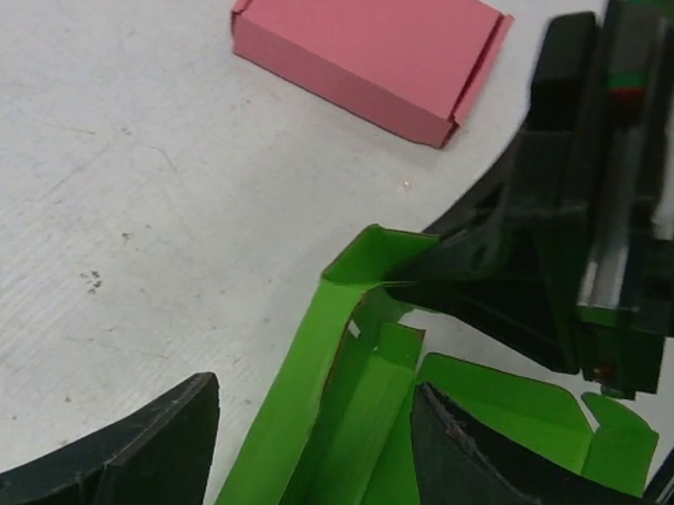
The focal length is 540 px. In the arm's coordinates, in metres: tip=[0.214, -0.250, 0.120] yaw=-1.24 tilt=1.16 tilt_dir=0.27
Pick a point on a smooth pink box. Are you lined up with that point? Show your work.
Smooth pink box: at (405, 61)
Going straight down, the gripper lands at: (303, 404)
Offset right in the image ≈ 0.051 m
Offset up in the image ≈ 0.181 m
Image right, in the arm's axes = (cos(yaw), sin(yaw)) = (cos(-1.24), sin(-1.24)) = (0.325, -0.946)
Image up, in the arm's axes = (-sin(yaw), cos(yaw)) = (0.946, 0.325)
Move = offset right × image right + offset up × image up = 0.051 × (0.325, -0.946) + 0.181 × (0.946, 0.325) = (0.188, 0.011) m
Target = tip + move = (0.214, -0.250) + (0.188, 0.011) = (0.402, -0.239) m
Distance to move = √(0.188² + 0.011²) = 0.188 m
Lined up (within 0.02 m)? 0.188 ≥ 0.02, so no
